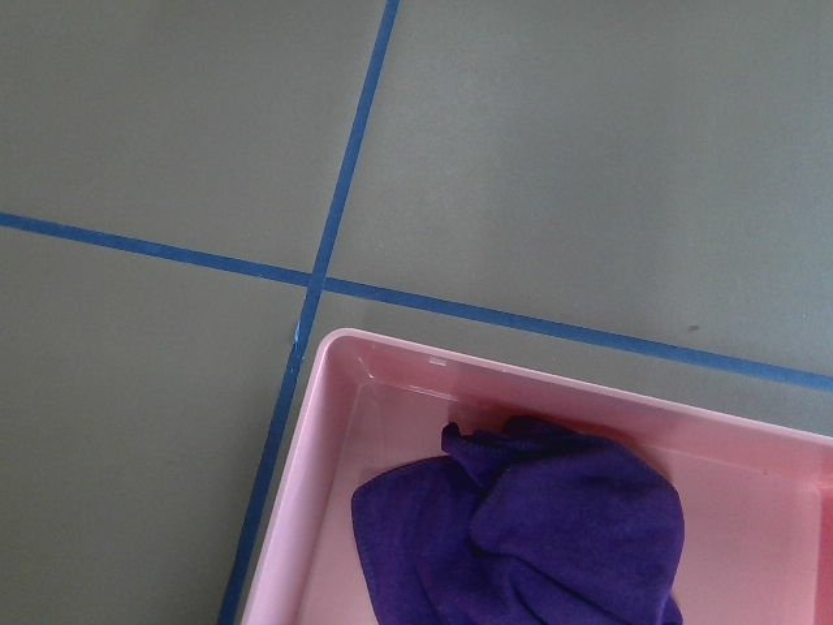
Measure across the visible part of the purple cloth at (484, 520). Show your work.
True size ≈ 19.2 cm
Edge pixels: (353, 520), (682, 520)
Size in the image = 682 - 353 = 329 px
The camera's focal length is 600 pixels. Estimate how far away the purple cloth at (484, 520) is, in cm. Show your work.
Depth = focal length × true size / size in the image = 600 × 19.2 / 329 = 35.0 cm
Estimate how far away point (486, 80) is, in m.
0.461
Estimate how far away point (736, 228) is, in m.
0.427
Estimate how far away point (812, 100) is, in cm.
45.2
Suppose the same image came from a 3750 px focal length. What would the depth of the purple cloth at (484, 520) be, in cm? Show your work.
Depth = focal length × true size / size in the image = 3750 × 19.2 / 329 = 218.8 cm
